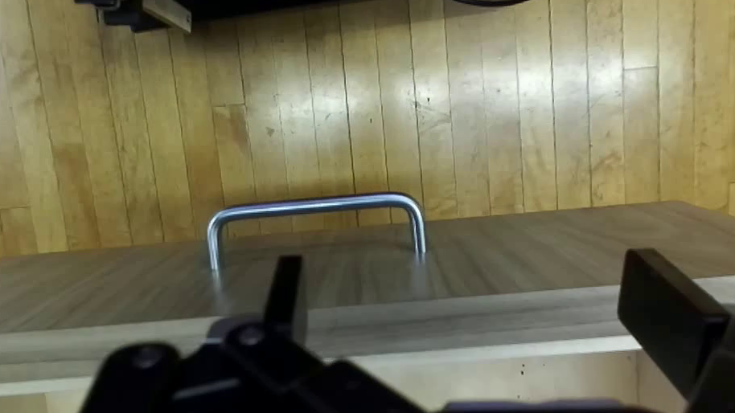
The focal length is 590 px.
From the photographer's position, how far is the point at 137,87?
0.998 m

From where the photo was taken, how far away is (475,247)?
289mm

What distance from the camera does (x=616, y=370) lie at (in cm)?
33.3

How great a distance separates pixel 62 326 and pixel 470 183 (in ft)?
2.817

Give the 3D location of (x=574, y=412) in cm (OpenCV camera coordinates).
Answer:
(3.2, 3.2, 9.3)

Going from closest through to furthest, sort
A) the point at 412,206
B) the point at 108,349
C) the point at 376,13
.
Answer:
the point at 108,349 → the point at 412,206 → the point at 376,13

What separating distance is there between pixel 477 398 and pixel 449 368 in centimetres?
2.4

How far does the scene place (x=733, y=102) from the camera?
39.55 inches

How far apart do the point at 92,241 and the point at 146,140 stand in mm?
210

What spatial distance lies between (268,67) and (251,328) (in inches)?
36.55

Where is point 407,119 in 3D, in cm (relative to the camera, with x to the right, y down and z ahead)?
(6.8, -14.9, 100.8)

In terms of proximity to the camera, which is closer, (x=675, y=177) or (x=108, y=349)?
(x=108, y=349)

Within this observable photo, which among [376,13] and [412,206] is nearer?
[412,206]

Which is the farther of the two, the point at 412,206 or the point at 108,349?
the point at 412,206

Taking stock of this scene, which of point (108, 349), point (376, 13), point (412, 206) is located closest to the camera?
point (108, 349)

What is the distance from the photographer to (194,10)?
93.5cm

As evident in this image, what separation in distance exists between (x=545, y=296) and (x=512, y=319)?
15mm

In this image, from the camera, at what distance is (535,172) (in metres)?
1.023

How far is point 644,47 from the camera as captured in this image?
99.1 cm

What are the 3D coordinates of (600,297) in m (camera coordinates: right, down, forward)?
(0.085, 0.033, 0.216)

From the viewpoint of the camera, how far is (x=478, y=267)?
10.01 inches

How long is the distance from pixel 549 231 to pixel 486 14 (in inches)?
29.84

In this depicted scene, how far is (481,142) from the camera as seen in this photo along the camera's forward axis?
1014 millimetres
